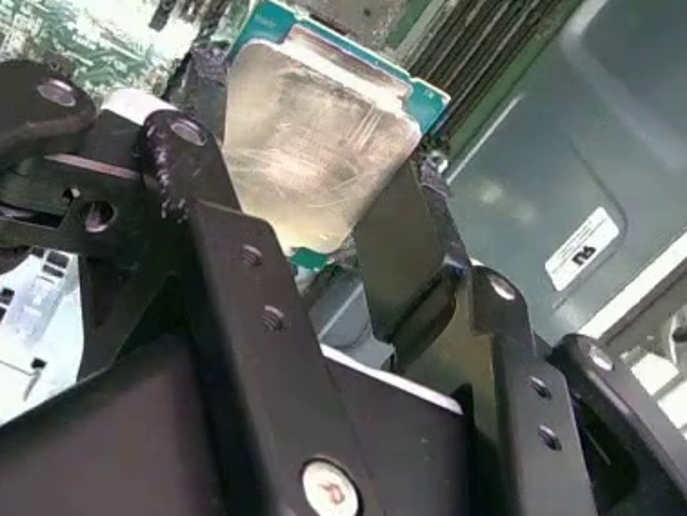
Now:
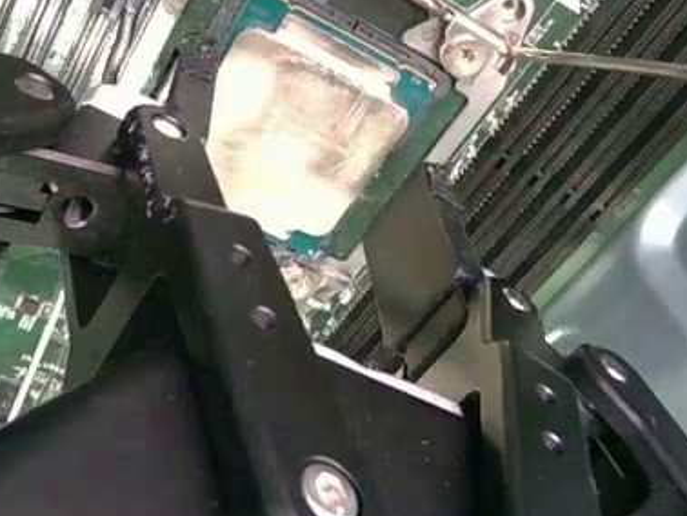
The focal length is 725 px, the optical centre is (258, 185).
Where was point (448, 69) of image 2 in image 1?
out of view
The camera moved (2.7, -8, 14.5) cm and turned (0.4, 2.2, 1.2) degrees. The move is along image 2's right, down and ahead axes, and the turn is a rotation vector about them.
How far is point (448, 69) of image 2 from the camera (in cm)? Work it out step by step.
Same point in image 1: out of view, so can't triangulate
Depth ≈ 15.4 cm
